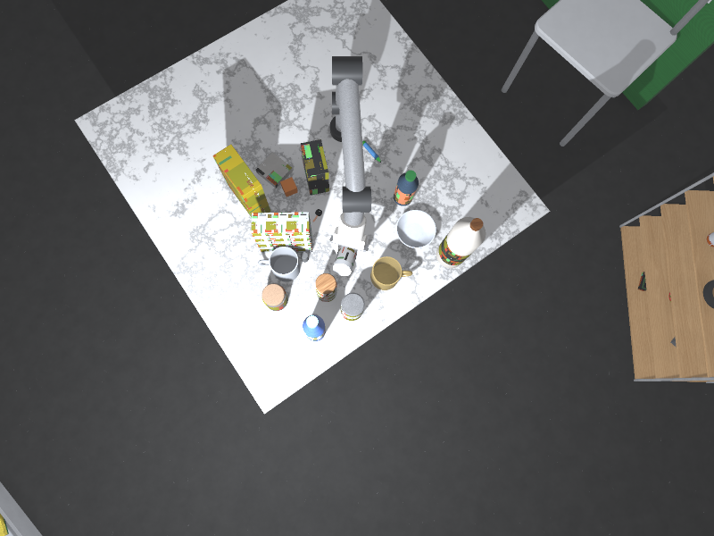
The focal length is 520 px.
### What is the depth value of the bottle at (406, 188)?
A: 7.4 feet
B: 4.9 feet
B: 4.9 feet

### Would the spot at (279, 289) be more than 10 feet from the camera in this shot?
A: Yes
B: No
B: No

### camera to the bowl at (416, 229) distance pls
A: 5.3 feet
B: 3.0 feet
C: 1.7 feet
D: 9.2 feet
A: 5.3 feet

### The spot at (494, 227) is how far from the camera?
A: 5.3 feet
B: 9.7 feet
A: 5.3 feet

